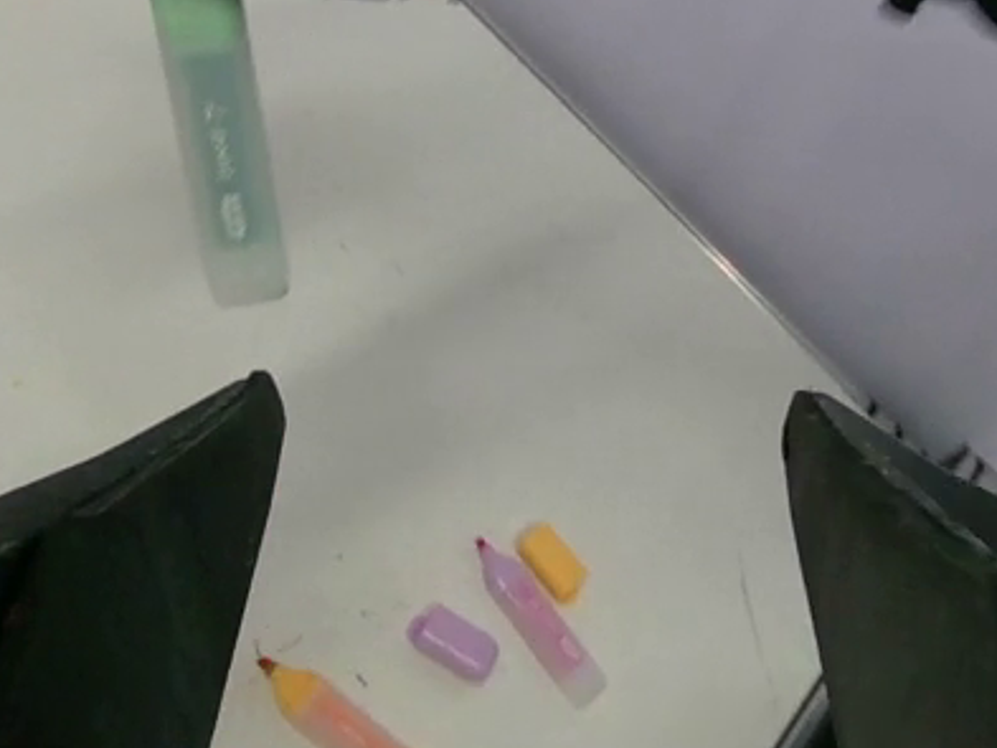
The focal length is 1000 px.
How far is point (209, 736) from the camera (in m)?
0.125
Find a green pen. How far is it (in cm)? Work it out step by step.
Location: (201, 24)
Opposite edges: (178, 138), (263, 124)
Size in pixels = √((263 − 178)² + (138 − 124)²) = 86 px
Physical size ≈ 2.3 cm
Distance from the camera = focal length × physical size ÷ size in pixels = 1000 × 2.3 ÷ 86 = 26.7 cm
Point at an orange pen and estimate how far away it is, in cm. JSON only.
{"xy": [331, 721], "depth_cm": 44.8}
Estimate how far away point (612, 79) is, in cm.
89.8
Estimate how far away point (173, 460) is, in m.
0.111
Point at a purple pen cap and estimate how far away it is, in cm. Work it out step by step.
Location: (437, 632)
Opposite edges: (414, 617), (493, 667)
Size in pixels = √((493 − 414)² + (667 − 617)²) = 93 px
Physical size ≈ 4.7 cm
Distance from the camera = focal length × physical size ÷ size in pixels = 1000 × 4.7 ÷ 93 = 50.5 cm
